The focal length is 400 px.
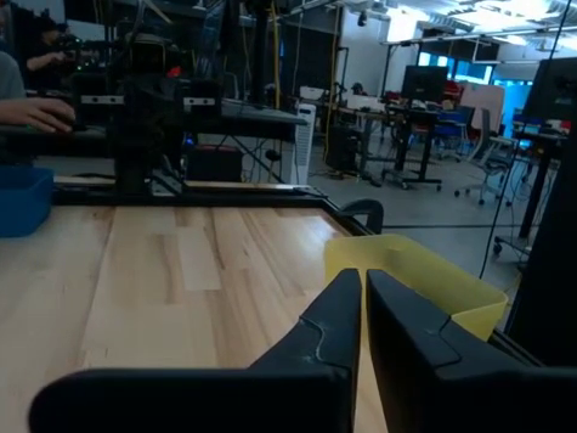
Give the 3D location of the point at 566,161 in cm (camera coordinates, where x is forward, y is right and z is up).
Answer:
(134.4, 101.2, 20.1)

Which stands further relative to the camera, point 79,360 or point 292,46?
point 292,46

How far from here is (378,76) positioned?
5675 millimetres

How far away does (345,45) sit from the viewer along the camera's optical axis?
552.1 centimetres

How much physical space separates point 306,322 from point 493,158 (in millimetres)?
5310

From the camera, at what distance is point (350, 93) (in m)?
5.439

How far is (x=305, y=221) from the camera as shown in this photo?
73.7 cm

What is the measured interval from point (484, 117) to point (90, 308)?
17.407 feet

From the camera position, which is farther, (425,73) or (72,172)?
(425,73)

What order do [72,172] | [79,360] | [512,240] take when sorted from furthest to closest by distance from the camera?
[512,240] > [72,172] > [79,360]

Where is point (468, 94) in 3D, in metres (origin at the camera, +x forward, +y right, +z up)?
(5.219, 2.474, 1.678)

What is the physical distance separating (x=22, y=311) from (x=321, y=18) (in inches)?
225.65

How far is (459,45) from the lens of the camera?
543.1 cm

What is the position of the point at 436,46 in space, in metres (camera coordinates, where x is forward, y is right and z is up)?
(5.496, 2.134, 2.436)

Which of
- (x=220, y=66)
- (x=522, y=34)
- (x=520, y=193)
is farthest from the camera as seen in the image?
(x=522, y=34)

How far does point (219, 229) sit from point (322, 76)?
17.305 feet

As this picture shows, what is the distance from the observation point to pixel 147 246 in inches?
22.25

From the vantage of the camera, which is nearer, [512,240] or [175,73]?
[175,73]

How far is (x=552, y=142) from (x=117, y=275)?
3.145 meters

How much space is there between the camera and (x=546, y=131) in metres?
2.814

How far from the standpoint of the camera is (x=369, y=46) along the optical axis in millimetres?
5553

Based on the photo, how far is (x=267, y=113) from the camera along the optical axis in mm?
1159

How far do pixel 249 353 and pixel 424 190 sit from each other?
4745mm
